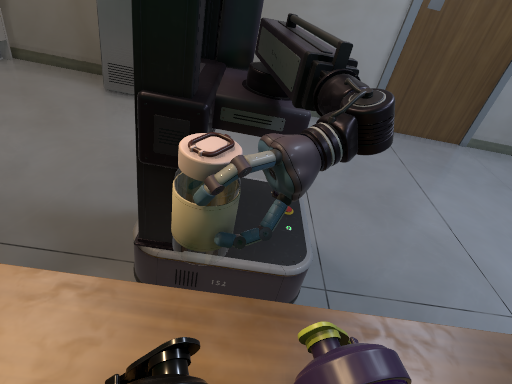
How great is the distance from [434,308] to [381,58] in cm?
197.8

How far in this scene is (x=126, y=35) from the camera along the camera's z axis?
212.0cm

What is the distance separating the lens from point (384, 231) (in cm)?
158.4

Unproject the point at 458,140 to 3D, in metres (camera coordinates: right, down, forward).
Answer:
(1.832, -0.466, 2.842)

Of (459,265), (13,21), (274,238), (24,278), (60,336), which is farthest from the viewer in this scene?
(13,21)

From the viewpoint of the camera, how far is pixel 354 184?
1916 millimetres

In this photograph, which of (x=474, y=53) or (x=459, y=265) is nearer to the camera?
(x=459, y=265)

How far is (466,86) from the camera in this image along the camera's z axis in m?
2.568

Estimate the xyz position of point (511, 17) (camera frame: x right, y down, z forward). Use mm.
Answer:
(1856, -1268, 2281)

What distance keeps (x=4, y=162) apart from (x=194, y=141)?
1.565m

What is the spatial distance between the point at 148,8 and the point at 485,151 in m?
3.265

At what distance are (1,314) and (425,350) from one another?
427 mm

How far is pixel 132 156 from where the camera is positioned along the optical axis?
5.579 ft

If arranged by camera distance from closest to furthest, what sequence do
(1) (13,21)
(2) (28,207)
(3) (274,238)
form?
(3) (274,238)
(2) (28,207)
(1) (13,21)

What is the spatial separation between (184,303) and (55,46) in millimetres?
2914

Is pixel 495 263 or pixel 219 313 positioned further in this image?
pixel 495 263

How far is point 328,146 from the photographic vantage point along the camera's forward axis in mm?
387

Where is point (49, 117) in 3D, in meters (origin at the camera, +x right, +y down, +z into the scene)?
(-1.230, -0.444, 1.870)

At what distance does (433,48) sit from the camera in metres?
2.410

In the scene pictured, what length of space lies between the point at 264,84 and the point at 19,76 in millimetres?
2347

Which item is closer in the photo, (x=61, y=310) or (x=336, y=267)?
(x=61, y=310)

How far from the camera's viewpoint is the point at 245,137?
2.158 m

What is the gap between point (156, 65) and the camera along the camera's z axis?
0.614 metres
